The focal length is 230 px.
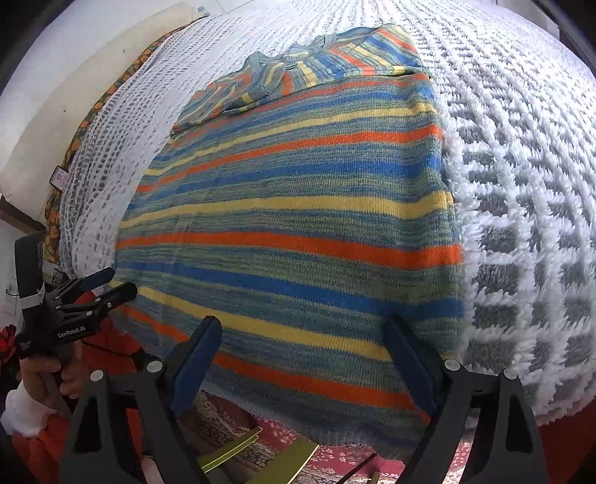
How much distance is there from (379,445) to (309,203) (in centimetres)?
13.6

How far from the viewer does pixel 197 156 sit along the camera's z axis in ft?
0.729

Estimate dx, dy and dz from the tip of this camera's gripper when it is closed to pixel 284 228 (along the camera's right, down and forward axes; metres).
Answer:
(-0.011, -0.052, 0.003)

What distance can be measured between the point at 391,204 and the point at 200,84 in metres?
0.578

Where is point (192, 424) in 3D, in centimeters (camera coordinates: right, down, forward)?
(-42.0, 65.4, 63.6)

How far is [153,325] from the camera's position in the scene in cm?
15.7

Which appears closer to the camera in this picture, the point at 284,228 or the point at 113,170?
the point at 284,228

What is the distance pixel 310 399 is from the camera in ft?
0.304

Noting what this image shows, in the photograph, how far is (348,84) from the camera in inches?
6.84

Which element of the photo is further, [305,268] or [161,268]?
[161,268]

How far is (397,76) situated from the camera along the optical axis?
0.165 meters

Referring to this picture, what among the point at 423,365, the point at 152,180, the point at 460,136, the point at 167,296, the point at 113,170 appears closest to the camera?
the point at 423,365

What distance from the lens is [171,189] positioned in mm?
215

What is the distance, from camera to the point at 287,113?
18.7 centimetres

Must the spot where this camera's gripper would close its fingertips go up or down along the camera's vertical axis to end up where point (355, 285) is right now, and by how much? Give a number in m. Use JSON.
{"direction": "up", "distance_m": 0.023}

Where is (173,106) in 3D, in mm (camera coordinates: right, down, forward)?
(-325, -379, 426)

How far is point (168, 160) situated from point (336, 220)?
0.273 metres

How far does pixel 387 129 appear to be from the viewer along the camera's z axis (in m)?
0.135

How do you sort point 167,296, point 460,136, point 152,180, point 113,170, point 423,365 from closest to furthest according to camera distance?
point 423,365 < point 460,136 < point 167,296 < point 152,180 < point 113,170

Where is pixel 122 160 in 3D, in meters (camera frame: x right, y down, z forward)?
(-0.466, -0.247, 0.427)

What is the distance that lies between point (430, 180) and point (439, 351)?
8.7cm

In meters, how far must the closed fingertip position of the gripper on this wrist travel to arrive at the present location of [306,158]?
0.107

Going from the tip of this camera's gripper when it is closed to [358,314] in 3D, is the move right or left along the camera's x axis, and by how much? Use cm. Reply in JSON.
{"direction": "right", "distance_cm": 2.5}

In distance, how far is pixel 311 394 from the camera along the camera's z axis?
93 mm

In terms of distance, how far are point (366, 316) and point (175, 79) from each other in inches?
35.47

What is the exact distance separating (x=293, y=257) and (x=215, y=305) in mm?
57
